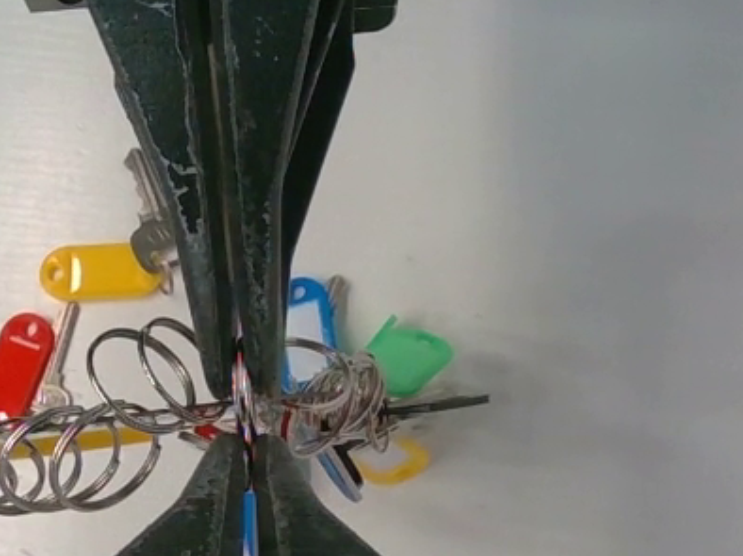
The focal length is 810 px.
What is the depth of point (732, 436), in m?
0.28
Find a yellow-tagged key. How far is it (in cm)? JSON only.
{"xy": [87, 270], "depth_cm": 31.6}
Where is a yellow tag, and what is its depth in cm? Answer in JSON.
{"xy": [381, 472], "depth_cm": 29.4}
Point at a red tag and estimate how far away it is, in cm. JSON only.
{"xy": [14, 370], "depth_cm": 31.4}
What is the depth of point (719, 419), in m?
0.28
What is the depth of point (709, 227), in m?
0.29
